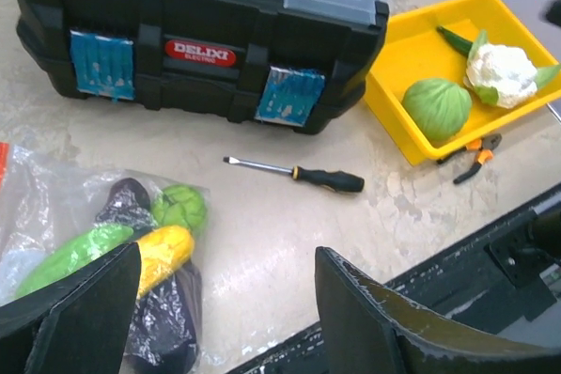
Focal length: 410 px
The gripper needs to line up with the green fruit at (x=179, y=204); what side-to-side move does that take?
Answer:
That's 6.8 centimeters to the left.
